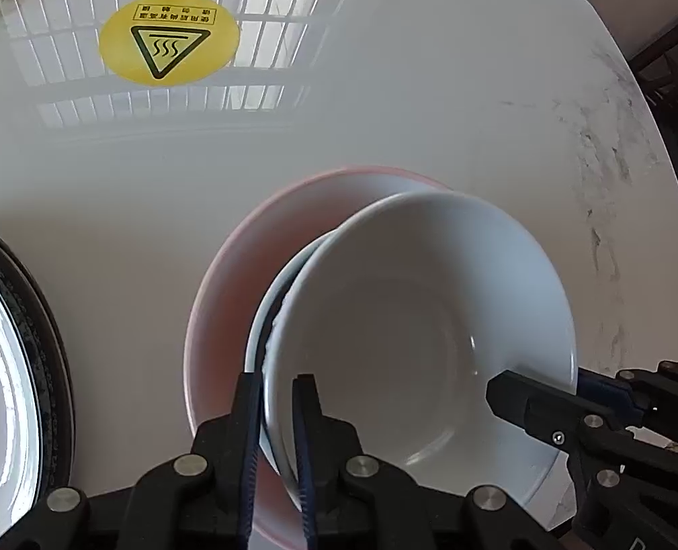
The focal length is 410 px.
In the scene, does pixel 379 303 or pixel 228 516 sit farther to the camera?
pixel 379 303

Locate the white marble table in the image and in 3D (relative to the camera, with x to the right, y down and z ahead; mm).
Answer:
[416, 100], at (61, -128, 284)

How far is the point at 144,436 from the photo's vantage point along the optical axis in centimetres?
17.4

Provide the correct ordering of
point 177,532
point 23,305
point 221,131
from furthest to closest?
point 221,131, point 23,305, point 177,532

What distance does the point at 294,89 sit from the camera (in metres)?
0.249

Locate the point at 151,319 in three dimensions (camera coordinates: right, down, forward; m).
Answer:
(-0.092, 0.023, 0.188)

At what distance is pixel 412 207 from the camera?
13.2cm

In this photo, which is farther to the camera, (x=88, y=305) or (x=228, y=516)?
(x=88, y=305)

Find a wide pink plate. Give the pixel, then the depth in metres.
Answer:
(241,281), 0.132 metres

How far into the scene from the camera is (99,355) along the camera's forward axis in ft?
0.573

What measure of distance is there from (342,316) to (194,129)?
147 mm

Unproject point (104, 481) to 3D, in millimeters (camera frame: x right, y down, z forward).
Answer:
(-112, 104, 161)

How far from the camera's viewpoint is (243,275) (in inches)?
5.21

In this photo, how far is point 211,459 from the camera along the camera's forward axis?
3.10 inches

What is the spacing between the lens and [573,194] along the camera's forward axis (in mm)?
330

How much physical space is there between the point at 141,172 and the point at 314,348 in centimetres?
14.0

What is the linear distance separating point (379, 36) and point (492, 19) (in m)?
0.179

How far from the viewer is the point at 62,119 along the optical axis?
19.1cm

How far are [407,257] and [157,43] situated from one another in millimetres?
219

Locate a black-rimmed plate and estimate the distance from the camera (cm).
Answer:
(50, 348), 14.3 cm
